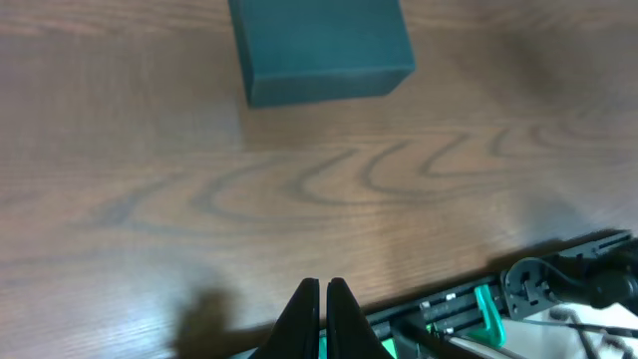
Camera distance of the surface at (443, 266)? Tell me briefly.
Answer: That's 44.7 centimetres.
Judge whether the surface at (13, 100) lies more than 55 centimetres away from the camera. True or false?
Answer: False.
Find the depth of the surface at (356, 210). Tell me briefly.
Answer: That's 42.7 centimetres.
